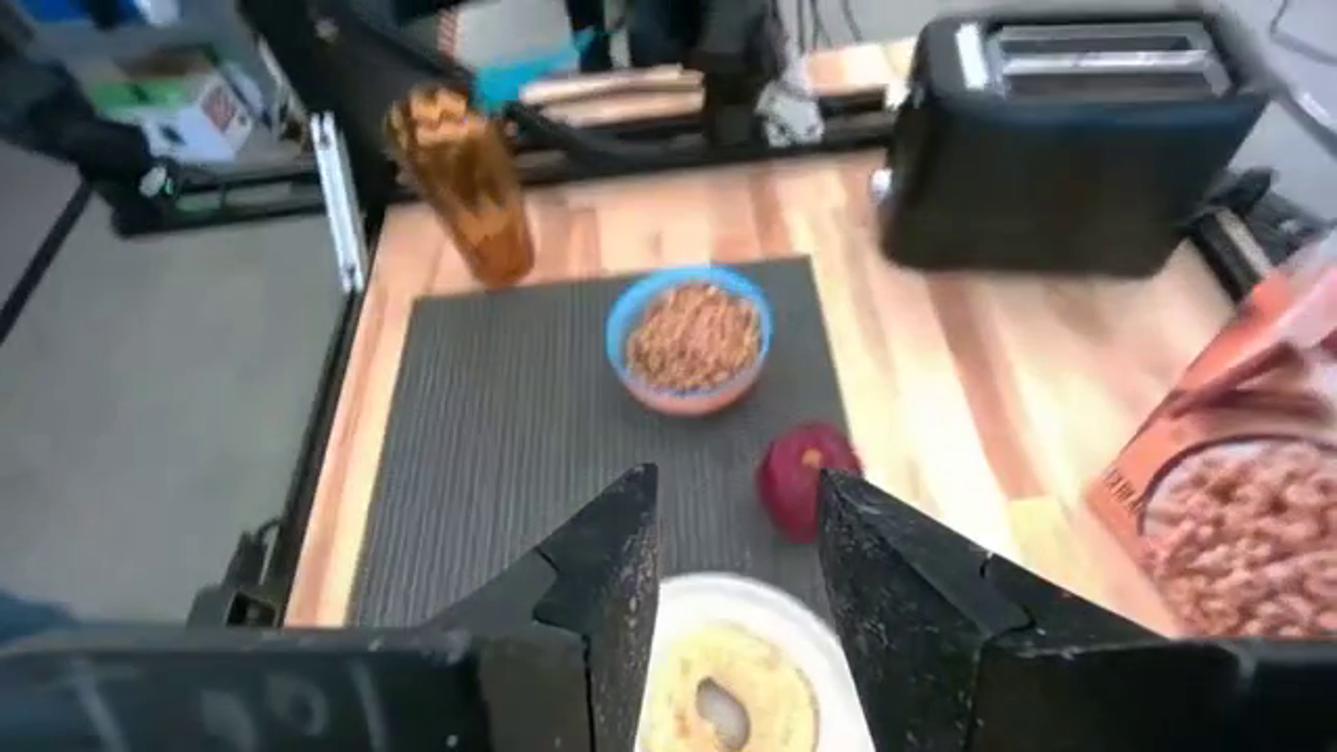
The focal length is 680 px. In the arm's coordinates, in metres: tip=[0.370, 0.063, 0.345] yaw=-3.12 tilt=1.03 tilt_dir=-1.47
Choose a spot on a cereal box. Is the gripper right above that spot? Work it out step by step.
Cereal box: at (1214, 494)
Where the gripper would land: below the image
Gap right in the image ~ 0.261 m
Gap up in the image ~ 0.130 m
Image right, in the arm's axes = (cos(yaw), sin(yaw)) = (cos(-3.12), sin(-3.12)) = (-1.000, -0.022)
Image up, in the arm's axes = (-sin(yaw), cos(yaw)) = (0.022, -1.000)
Move = gap right * image right + gap up * image up = 0.261 * (-1.000, -0.022) + 0.130 * (0.022, -1.000) = (-0.258, -0.136) m
Target = tip + move = (0.370, 0.063) + (-0.258, -0.136) = (0.112, -0.073) m
Distance to move = sqrt((-0.258)**2 + (-0.136)**2) = 0.292 m
Lined up (within 0.02 m)? 0.292 >= 0.02, so no
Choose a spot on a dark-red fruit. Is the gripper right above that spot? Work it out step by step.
Dark-red fruit: at (809, 448)
Where the gripper would land: below the image
Gap right in the image ~ 0.040 m
Gap up in the image ~ 0.173 m
Image right, in the arm's axes = (cos(yaw), sin(yaw)) = (cos(-3.12), sin(-3.12)) = (-1.000, -0.022)
Image up, in the arm's axes = (-sin(yaw), cos(yaw)) = (0.022, -1.000)
Move = gap right * image right + gap up * image up = 0.040 * (-1.000, -0.022) + 0.173 * (0.022, -1.000) = (-0.036, -0.174) m
Target = tip + move = (0.370, 0.063) + (-0.036, -0.174) = (0.334, -0.111) m
Distance to move = sqrt((-0.036)**2 + (-0.174)**2) = 0.178 m
Lined up (within 0.02 m)? 0.178 >= 0.02, so no
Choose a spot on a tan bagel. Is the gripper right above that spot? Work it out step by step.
Tan bagel: at (721, 654)
Where the gripper would land: below the image
Gap right in the image ~ -0.023 m
Gap up in the image ~ 0.069 m
Image right, in the arm's axes = (cos(yaw), sin(yaw)) = (cos(-3.12), sin(-3.12)) = (-1.000, -0.022)
Image up, in the arm's axes = (-sin(yaw), cos(yaw)) = (0.022, -1.000)
Move = gap right * image right + gap up * image up = -0.023 * (-1.000, -0.022) + 0.069 * (0.022, -1.000) = (0.025, -0.068) m
Target = tip + move = (0.370, 0.063) + (0.025, -0.068) = (0.395, -0.005) m
Distance to move = sqrt(0.025**2 + (-0.068)**2) = 0.072 m
Lined up (within 0.02 m)? 0.072 >= 0.02, so no
